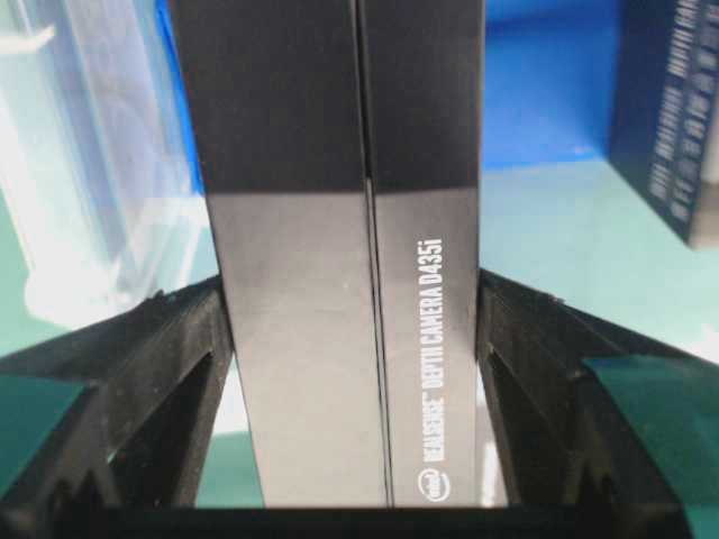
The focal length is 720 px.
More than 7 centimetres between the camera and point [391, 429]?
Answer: yep
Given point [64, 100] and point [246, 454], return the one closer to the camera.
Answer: It's point [64, 100].
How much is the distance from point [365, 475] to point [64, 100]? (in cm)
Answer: Roughly 12.0 centimetres in a straight line.
